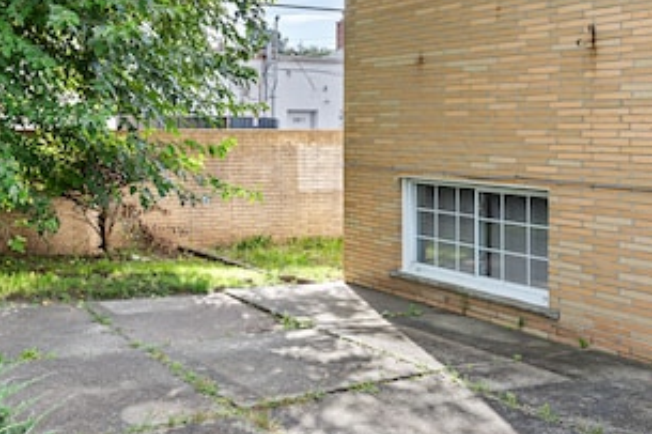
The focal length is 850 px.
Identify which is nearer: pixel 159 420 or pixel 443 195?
pixel 159 420

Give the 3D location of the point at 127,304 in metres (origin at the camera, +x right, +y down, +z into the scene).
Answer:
(-2.11, 0.93, 8.95)

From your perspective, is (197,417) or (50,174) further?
(50,174)

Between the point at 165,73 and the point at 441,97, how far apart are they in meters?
2.98

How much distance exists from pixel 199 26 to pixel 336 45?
21260 mm

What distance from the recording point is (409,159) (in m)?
9.05

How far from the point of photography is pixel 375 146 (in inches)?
377

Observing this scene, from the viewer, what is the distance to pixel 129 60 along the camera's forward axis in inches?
348

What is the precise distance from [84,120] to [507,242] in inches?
166

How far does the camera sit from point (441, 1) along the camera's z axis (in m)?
8.50

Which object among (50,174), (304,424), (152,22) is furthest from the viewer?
(50,174)

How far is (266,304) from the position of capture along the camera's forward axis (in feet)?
29.3

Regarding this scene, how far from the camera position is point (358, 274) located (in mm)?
10068

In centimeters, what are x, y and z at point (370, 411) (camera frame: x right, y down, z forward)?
(28, 123, 535)

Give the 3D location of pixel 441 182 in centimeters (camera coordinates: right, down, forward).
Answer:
(118, -35, 879)

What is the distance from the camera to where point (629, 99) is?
6635 mm

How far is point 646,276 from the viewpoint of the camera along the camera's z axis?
6572mm

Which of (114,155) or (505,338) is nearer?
(505,338)

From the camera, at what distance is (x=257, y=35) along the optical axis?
9829mm

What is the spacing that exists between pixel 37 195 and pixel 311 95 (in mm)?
21610

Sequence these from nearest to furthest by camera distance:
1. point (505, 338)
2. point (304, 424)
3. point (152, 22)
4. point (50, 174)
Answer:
point (304, 424), point (505, 338), point (152, 22), point (50, 174)

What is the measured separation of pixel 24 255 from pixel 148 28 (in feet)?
15.8

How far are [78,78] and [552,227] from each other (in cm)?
531
